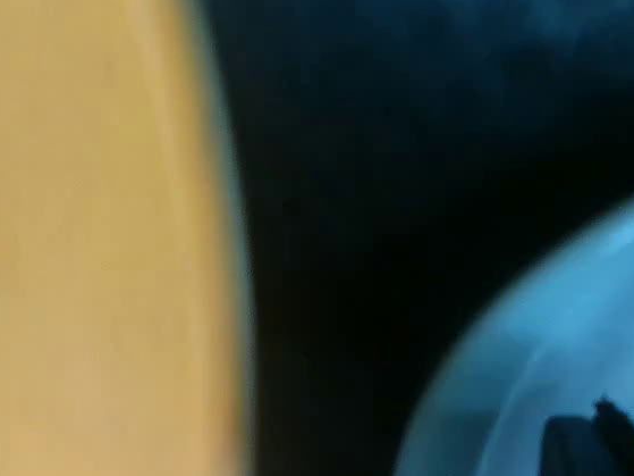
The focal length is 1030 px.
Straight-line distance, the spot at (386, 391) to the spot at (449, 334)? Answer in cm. The Euclidean distance from the spot at (386, 391) to the spot at (449, 334) measures 1.3 cm.
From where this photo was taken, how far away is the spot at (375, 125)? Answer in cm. From the lens, the spot at (375, 125) is about 14.6 cm away.
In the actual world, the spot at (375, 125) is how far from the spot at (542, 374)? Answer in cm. Taking depth into account, the spot at (375, 125) and the spot at (542, 374) are 4.2 cm apart.
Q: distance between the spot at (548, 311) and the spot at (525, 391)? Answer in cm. Between the spot at (548, 311) and the spot at (525, 391), the distance is 1.2 cm.
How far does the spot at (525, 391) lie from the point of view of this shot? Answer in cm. The z-distance from the camera to the spot at (525, 391) is 13.8 cm.
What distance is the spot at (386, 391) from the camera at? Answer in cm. From the viewpoint of this photo, the spot at (386, 391) is 15.3 cm away.
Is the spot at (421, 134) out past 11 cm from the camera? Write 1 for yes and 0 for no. 1
